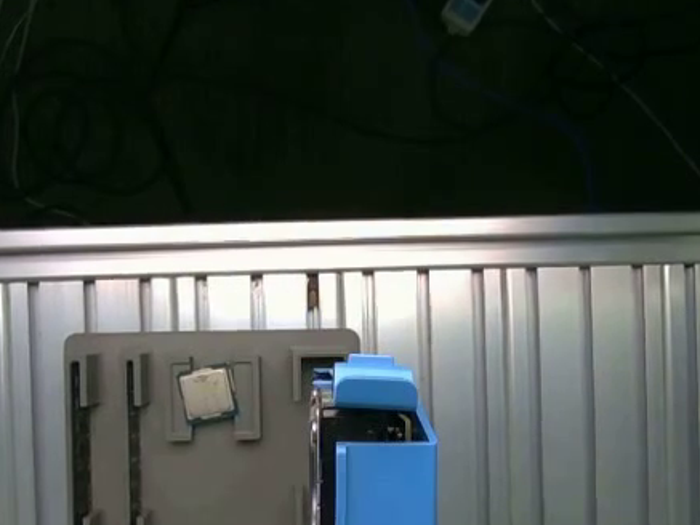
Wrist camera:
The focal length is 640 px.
How broad is the small chip?
Options: 5 centimetres | 3 centimetres
3 centimetres
The small chip — depth?
Options: 21 centimetres | 43 centimetres
43 centimetres
